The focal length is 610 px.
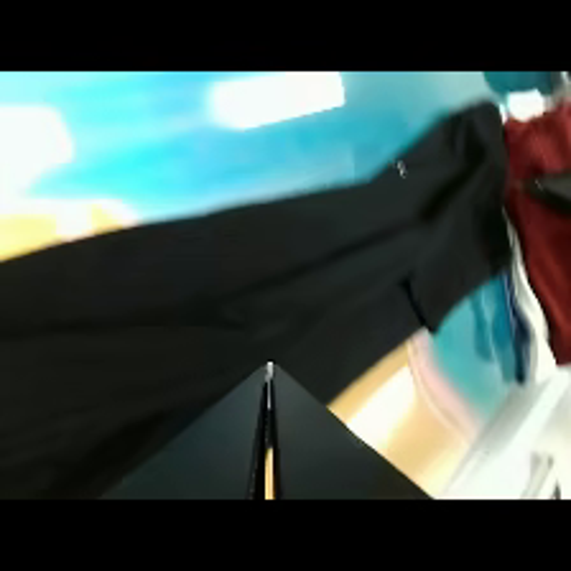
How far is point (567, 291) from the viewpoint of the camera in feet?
2.405

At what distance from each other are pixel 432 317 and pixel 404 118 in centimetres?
19.3

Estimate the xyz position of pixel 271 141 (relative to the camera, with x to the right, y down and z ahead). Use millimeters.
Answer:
(3, -107, 425)

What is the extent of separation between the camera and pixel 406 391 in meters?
0.569

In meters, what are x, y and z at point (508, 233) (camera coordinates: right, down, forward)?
(0.287, -0.074, 0.725)

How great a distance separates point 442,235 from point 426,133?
10.2 centimetres

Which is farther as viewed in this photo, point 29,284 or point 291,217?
point 291,217

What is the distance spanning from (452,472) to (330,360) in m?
0.261

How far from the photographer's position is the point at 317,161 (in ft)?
1.526

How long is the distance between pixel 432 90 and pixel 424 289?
19.7cm

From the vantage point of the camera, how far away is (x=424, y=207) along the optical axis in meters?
0.596

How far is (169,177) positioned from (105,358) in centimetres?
11.0

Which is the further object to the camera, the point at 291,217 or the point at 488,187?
the point at 488,187

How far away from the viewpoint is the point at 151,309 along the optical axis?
34.6 cm

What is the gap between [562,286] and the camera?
734 millimetres

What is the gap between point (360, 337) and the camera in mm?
508

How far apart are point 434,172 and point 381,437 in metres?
0.270

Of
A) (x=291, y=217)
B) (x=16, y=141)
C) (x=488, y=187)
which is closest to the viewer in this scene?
(x=16, y=141)

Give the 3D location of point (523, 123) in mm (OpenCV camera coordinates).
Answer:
(302, -202, 718)

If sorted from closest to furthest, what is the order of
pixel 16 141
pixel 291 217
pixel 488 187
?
1. pixel 16 141
2. pixel 291 217
3. pixel 488 187

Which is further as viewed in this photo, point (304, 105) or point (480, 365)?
point (480, 365)

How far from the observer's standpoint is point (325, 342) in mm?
470

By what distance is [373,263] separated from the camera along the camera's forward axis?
0.518 m
